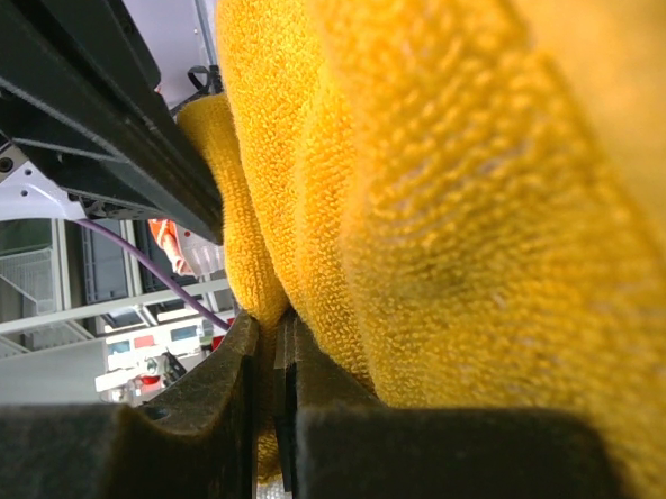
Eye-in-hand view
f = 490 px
Work out how far the surface at [412, 79] is from the camera's viewpoint. Use millimetres. Reply in plain English. The distance from the camera to the surface at [412, 79] is 67 mm.
Not the pixel distance, the real one: how far is the surface at [98, 190] from the surface at [412, 79] (millimetres)? Reply in plain English. The surface at [412, 79] lies at a distance from the surface at [98, 190] of about 135 mm.
Where along the depth axis is the surface at [183, 388], counting from the camera (millimetres)? Reply in plain English. The distance from the camera to the surface at [183, 388] is 85 mm.
Not the pixel distance, the real one: how far is the surface at [183, 388] from the surface at [361, 281] (millimetres)? Reply in plain English. The direct distance between the surface at [183, 388] and the surface at [361, 281] works out to 38 mm.
What's the as-the-crow-flies distance from the surface at [284, 317] to the surface at [568, 199] (millimetres)? Reply in plain English. Going straight from the surface at [284, 317] to the surface at [568, 199] covers 92 mm.
What's the camera depth reading for the surface at [361, 281] (millimetres)? Reply in plain English. The surface at [361, 281] lies at roughly 90 mm from the camera.
